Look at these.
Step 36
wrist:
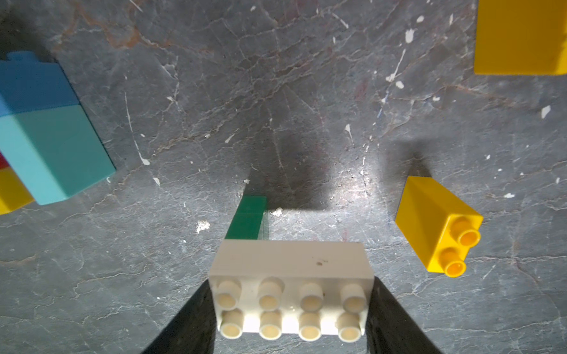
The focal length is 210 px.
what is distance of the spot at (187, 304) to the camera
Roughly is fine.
It's 8 cm away.
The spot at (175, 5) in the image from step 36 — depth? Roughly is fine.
It's about 10 cm away.
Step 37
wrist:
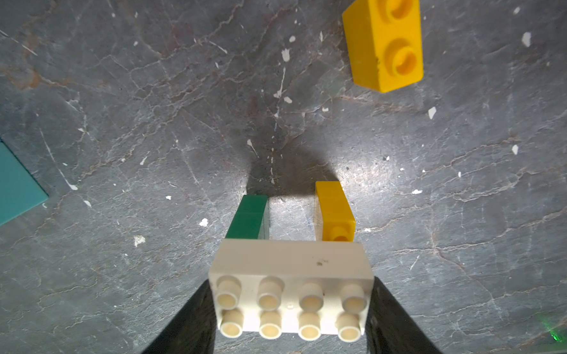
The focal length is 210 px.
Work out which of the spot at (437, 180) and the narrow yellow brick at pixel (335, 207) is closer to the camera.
The narrow yellow brick at pixel (335, 207) is closer.
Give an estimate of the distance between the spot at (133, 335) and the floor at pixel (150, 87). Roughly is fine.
Approximately 21 cm.
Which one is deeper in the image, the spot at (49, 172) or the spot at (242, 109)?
The spot at (49, 172) is farther.
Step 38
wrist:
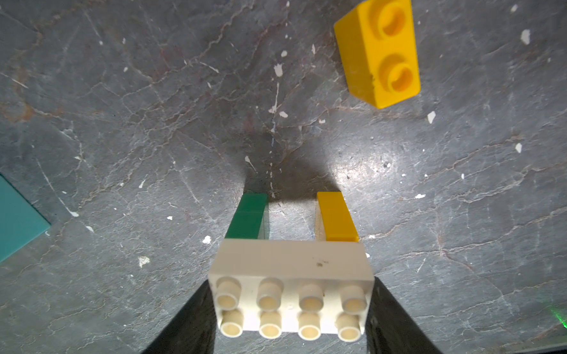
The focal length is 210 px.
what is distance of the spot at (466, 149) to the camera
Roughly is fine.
It's about 12 cm away.
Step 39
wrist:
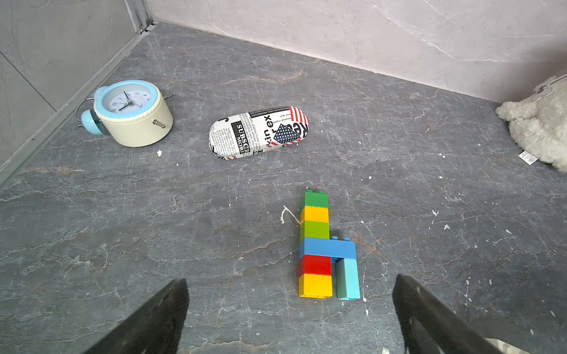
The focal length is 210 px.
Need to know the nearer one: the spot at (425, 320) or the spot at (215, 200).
The spot at (425, 320).
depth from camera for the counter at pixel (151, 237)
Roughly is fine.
Maybe 27 cm.
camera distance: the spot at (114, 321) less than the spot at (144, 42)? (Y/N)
Y
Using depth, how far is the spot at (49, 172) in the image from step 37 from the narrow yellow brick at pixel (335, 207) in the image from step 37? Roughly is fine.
Around 17 cm, point to point.
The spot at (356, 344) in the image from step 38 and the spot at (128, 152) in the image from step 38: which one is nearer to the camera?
That's the spot at (128, 152) in the image from step 38.
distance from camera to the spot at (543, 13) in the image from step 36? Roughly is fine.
The camera is 7 cm from the spot at (543, 13) in the image from step 36.
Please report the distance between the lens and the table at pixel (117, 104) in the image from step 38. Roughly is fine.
Roughly 11 cm from the viewpoint.
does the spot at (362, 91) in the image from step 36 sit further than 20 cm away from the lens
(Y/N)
N
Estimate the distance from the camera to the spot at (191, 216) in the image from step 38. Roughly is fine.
About 14 cm from the camera.
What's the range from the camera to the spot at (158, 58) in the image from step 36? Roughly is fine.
It's about 11 cm away.
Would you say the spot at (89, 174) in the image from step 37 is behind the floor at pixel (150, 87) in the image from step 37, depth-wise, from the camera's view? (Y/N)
Y
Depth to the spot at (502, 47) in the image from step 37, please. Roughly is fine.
The spot at (502, 47) in the image from step 37 sits about 10 cm away.
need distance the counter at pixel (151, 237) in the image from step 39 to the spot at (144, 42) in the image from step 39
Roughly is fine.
About 39 cm, straight-line.
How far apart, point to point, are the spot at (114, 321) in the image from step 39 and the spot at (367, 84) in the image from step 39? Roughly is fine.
Somewhere around 56 cm.
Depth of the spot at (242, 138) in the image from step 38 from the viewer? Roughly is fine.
Maybe 12 cm.
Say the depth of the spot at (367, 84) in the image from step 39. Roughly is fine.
That's 48 cm.
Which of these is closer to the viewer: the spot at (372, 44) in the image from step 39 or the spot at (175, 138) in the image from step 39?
I'd say the spot at (175, 138) in the image from step 39.
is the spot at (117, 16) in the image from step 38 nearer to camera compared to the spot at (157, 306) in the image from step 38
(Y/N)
Y
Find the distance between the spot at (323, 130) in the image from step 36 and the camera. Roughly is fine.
It's 12 cm away.
